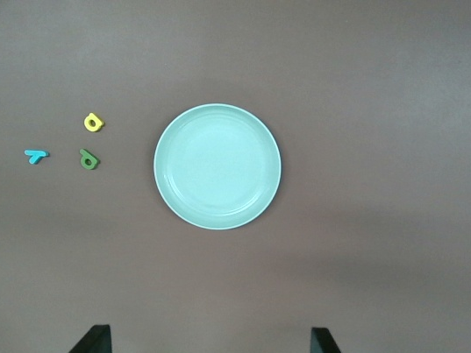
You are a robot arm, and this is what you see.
will need to grip the blue plate, how wide is it
Answer: 19.8 centimeters
What's the depth of the blue plate in this frame?
Answer: 54.8 centimeters
